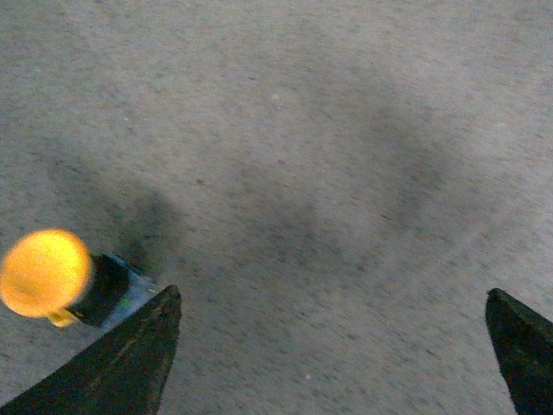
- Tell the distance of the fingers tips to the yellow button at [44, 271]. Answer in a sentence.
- The yellow button at [44, 271] sits 13.4 cm from the gripper's fingertips.
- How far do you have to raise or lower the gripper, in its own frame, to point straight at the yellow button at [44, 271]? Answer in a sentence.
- The gripper's vertical error to the yellow button at [44, 271], expressed in its own frame, is 3.3 cm down.
